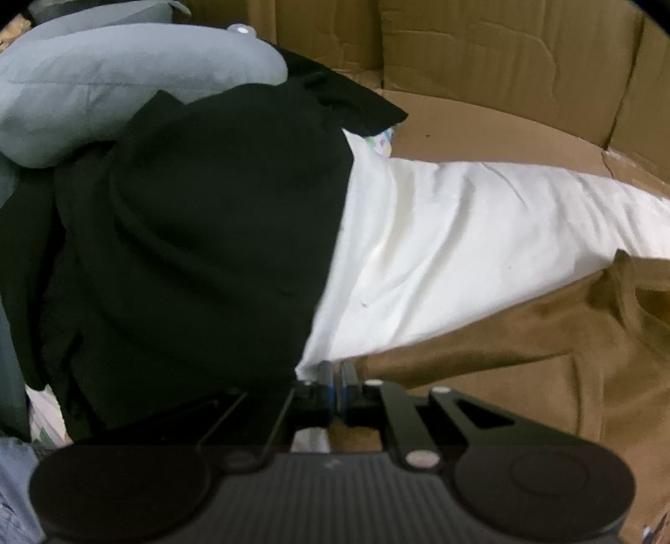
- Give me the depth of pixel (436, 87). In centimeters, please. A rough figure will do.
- ~30 cm
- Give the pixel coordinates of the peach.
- I can't tell, because I don't see any peach.
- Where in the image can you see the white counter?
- I don't see a white counter.
